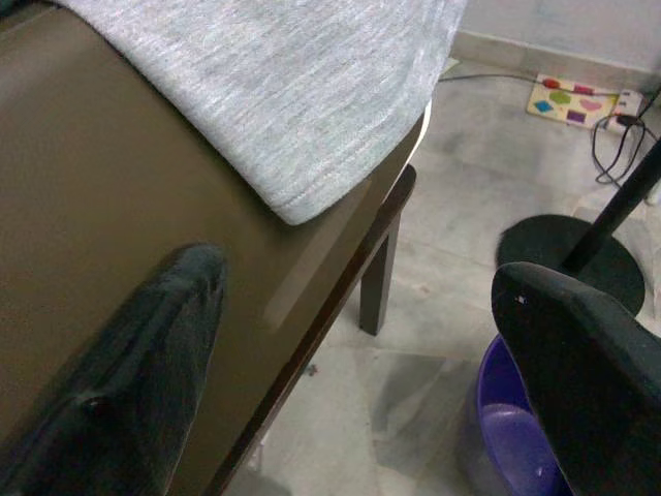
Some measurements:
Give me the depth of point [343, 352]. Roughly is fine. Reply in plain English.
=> The scene depth at point [343, 352] is 80 cm.
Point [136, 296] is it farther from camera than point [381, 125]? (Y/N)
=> N.
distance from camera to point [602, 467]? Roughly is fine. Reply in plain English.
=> The distance from the camera to point [602, 467] is 6 cm.
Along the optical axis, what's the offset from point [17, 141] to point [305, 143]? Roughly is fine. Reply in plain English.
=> With point [17, 141] set to zero depth, point [305, 143] sits at 5 cm.
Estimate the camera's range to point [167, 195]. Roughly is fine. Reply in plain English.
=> The depth of point [167, 195] is 16 cm.
